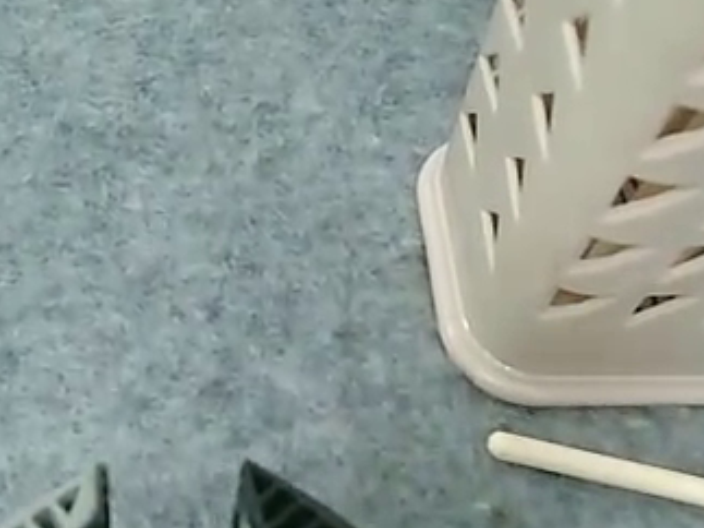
Prompt: Depth reading at the chopstick at column 702, row 489?
[A] 19.4 centimetres [B] 34.9 centimetres [C] 62.6 centimetres
Response: A

Prompt: Depth reading at pixel column 469, row 18?
[A] 16.9 centimetres [B] 28.4 centimetres
Response: B

Prompt: Depth reading at pixel column 661, row 494?
[A] 32.8 centimetres [B] 19.4 centimetres
Response: B

Prompt: Depth reading at pixel column 160, row 73?
[A] 36.9 centimetres [B] 77.0 centimetres [C] 25.6 centimetres [D] 53.3 centimetres
Response: C

Prompt: Depth reading at pixel column 94, row 361?
[A] 20.6 centimetres [B] 36.7 centimetres
Response: A

